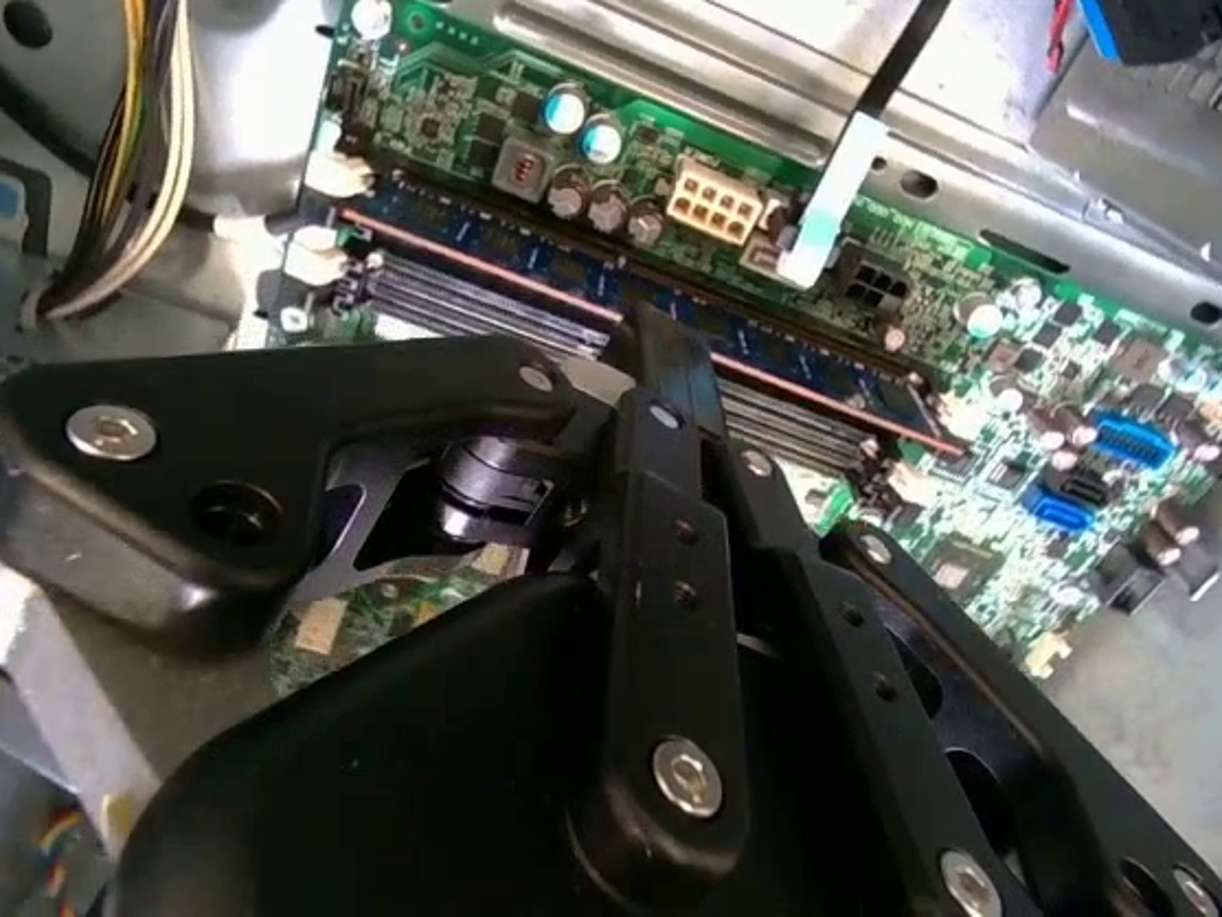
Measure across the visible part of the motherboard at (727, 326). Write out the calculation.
True size ≈ 24.0 cm
Endpoints: (314, 143), (1200, 537)
Apparent size = √((1200 - 314)² + (537 - 143)²) = 970 px
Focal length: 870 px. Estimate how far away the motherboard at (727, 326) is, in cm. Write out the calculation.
Distance from the camera = focal length × true size / apparent size = 870 × 24.0 / 970 = 21.5 cm
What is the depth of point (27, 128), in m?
0.19
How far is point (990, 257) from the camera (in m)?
0.20
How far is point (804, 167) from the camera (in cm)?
19.1
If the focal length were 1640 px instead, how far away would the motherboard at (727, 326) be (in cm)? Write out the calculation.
Distance from the camera = focal length × true size / apparent size = 1640 × 24.0 / 970 = 40.6 cm
